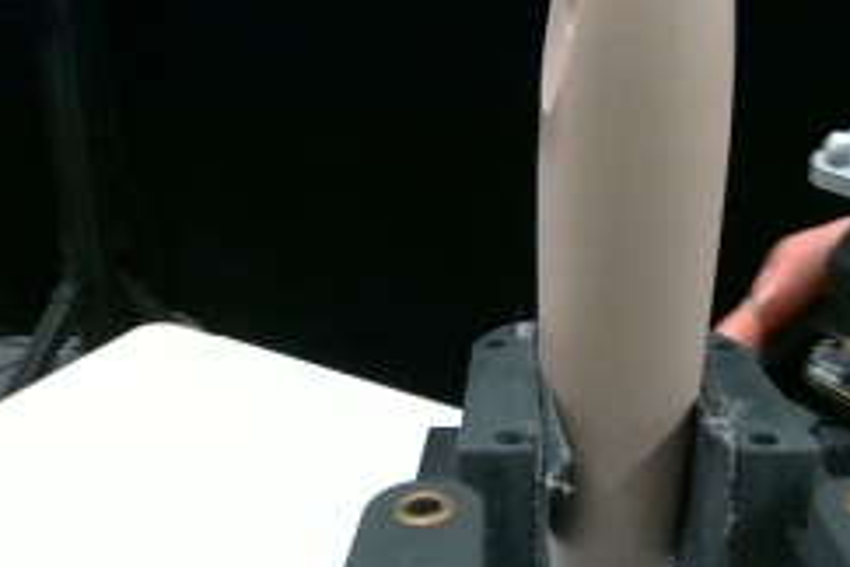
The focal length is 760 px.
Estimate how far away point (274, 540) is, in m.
0.44
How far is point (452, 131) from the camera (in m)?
1.20
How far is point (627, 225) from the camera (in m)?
0.08
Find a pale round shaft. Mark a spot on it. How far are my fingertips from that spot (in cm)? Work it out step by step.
Where the fingertips would meet: at (606, 383), depth ≈ 11.4 cm
Pale round shaft: at (638, 61), depth ≈ 7.4 cm
Ahead = object depth − fingertip depth = 7.4 − 11.4 = -4.0 cm
Right of the fingertips ≈ 0.0 cm
Down from the fingertips ≈ -3.4 cm
Total distance = √(ahead² + right² + down²) = √((-4.0)² + 0.0² + (-3.4)²) = 5.2 cm
